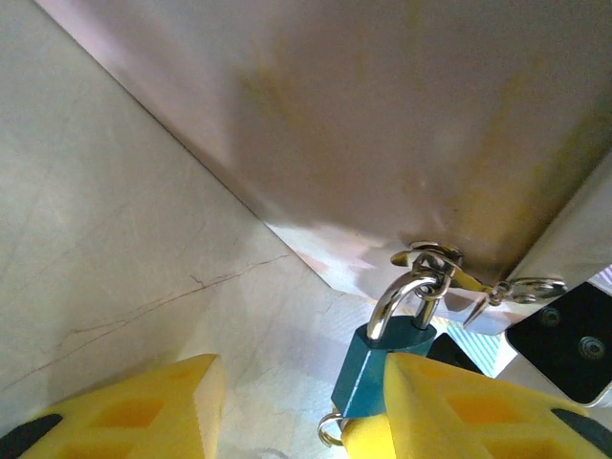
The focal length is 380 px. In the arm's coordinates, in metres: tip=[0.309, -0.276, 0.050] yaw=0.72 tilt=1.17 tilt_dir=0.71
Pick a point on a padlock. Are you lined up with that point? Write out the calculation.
Padlock: pixel (358, 397)
Spot straight below the gripper: (198, 339)
Gap right in the picture ≈ 0.007 m
Gap up in the picture ≈ -0.012 m
Picture right, in the arm's axes = (cos(yaw), sin(yaw)) = (cos(0.72), sin(0.72)) = (0.752, 0.659)
Picture up, in the arm's axes = (-sin(yaw), cos(yaw)) = (-0.659, 0.752)
Move = gap right × picture right + gap up × picture up = 0.007 × (0.752, 0.659) + (-0.012) × (-0.659, 0.752) = (0.013, -0.004) m
Target = tip + move = (0.309, -0.276) + (0.013, -0.004) = (0.322, -0.280) m
Distance to move = √(0.013² + (-0.004)²) = 0.014 m
Lined up (within 0.02 m)? 0.014 < 0.02, so yes
